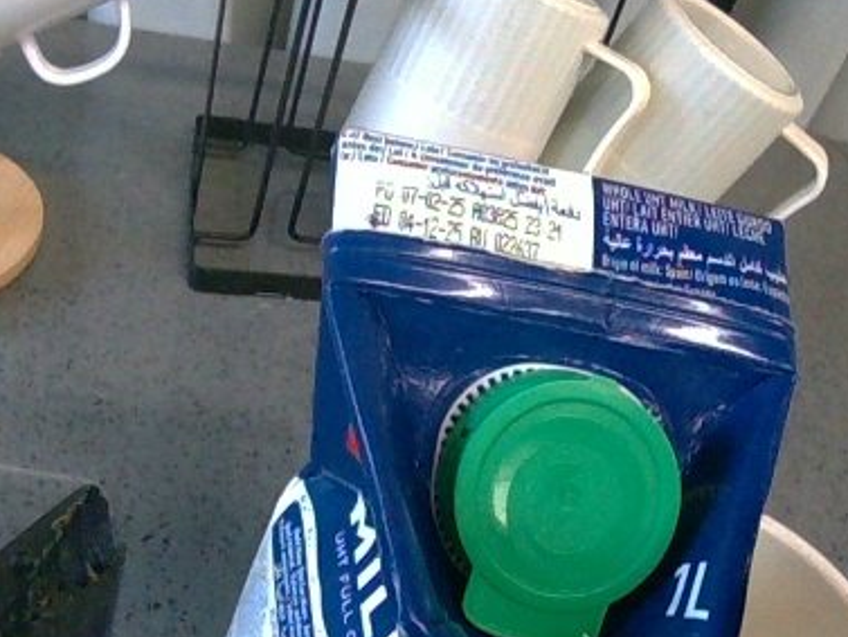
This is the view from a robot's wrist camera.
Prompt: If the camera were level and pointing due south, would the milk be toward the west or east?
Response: west

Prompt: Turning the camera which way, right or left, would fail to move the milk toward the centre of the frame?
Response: left

